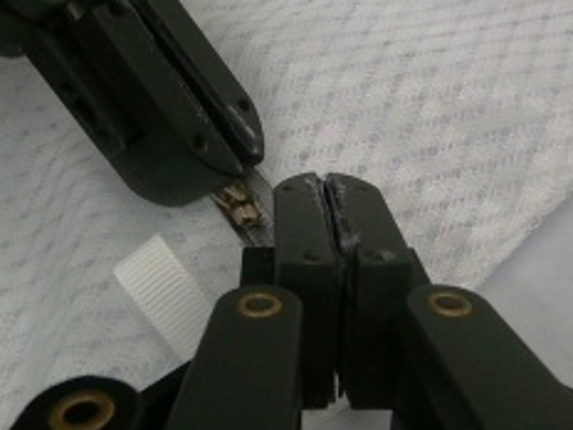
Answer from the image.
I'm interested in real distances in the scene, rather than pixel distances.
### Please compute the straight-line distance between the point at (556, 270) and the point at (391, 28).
~6.9 centimeters

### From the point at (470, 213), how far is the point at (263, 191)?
~4.3 centimeters

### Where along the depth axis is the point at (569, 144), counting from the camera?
~11.4 centimeters

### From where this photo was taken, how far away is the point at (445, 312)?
~6.5 centimeters

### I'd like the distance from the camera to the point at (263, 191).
~11.2 centimeters

